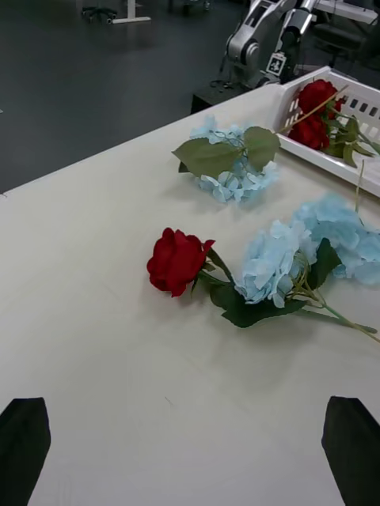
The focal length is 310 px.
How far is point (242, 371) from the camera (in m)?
0.352
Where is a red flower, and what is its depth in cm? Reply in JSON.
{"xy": [173, 261], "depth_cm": 36.6}
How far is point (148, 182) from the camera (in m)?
0.557
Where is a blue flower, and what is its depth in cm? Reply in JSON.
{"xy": [269, 266], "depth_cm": 34.1}
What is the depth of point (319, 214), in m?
0.436
